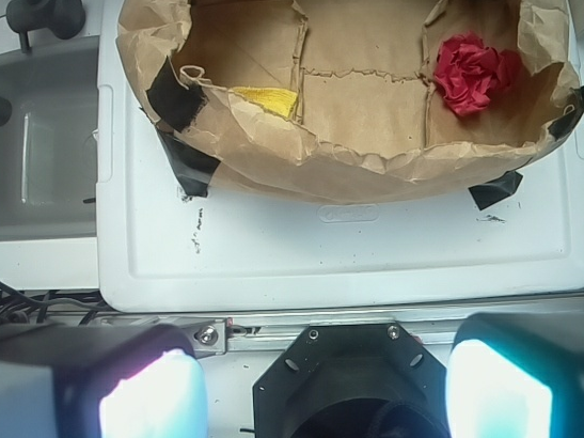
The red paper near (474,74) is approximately 5.6 centimeters in width.
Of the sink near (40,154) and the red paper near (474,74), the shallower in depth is the red paper.
